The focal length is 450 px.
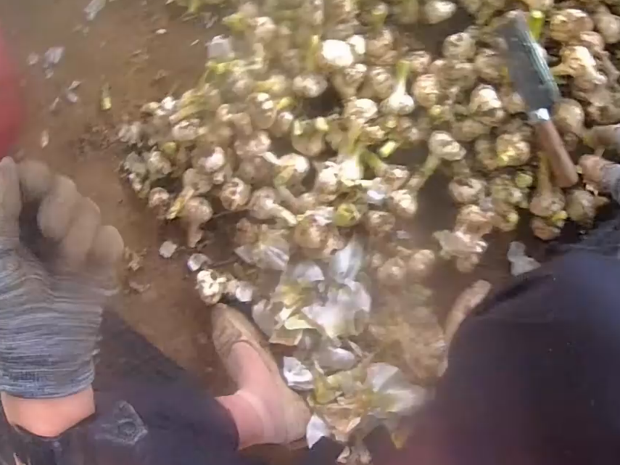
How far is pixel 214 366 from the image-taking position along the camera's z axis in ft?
2.180

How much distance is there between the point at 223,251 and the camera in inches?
26.13

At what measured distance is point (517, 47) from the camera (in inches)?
19.14

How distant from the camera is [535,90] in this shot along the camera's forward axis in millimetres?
498

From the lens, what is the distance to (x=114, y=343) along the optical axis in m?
0.643

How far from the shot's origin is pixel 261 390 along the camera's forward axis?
0.566m

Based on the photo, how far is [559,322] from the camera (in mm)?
251

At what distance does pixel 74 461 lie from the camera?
0.698ft

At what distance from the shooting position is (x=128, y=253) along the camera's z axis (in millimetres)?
680
